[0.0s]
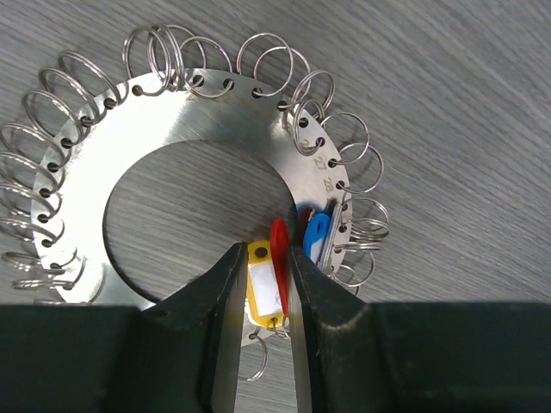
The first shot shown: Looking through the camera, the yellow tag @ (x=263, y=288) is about 164 mm away.
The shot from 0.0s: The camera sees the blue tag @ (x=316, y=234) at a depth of 155 mm.
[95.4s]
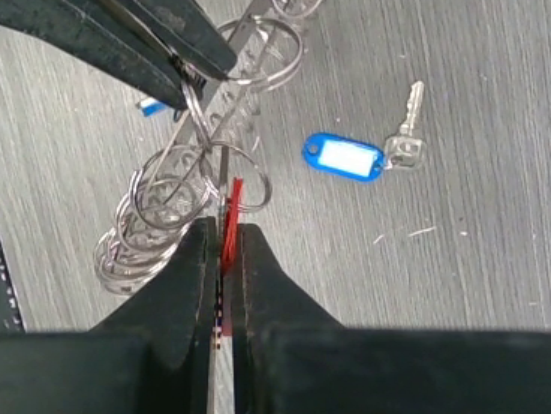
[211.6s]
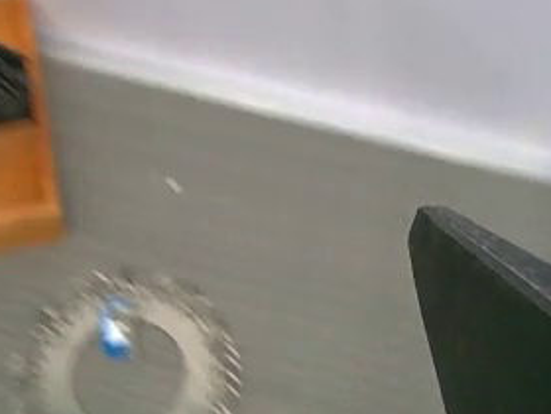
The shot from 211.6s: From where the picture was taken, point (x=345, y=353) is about 618 mm away.
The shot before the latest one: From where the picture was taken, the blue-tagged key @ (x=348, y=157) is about 354 mm away.
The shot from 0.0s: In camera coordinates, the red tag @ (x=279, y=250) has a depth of 152 mm.
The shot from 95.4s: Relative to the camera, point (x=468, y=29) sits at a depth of 338 mm.
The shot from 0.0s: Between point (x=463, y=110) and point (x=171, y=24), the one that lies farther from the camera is point (x=463, y=110).
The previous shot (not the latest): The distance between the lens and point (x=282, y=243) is 373 mm.
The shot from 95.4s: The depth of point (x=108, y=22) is 96 mm.
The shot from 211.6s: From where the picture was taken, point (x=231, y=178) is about 692 mm away.
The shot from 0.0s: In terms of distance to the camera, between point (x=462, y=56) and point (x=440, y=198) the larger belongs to point (x=440, y=198).
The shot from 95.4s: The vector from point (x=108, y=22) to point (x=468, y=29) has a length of 287 mm.
